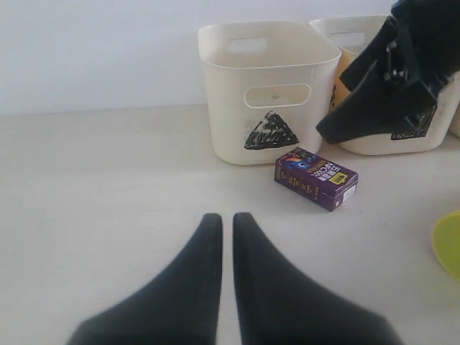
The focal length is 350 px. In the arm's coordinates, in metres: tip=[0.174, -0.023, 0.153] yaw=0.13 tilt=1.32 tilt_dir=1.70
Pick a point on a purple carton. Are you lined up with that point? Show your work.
Purple carton: pixel (320, 180)
Going straight down, the gripper lands: below the image
Gap right in the image ≈ 0.101 m
Gap up in the image ≈ 0.232 m
Image right, in the arm's axes = (cos(yaw), sin(yaw)) = (cos(0.13), sin(0.13)) = (0.992, 0.130)
Image up, in the arm's axes = (-sin(yaw), cos(yaw)) = (-0.130, 0.992)
Move = gap right * image right + gap up * image up = 0.101 * (0.992, 0.130) + 0.232 * (-0.130, 0.992) = (0.070, 0.243) m
Goal = tip + move = (0.174, -0.023) + (0.070, 0.243) = (0.244, 0.220) m
Distance to move = sqrt(0.070^2 + 0.243^2) = 0.253 m
Lined up (within 0.02 m)? 0.253 >= 0.02, so no
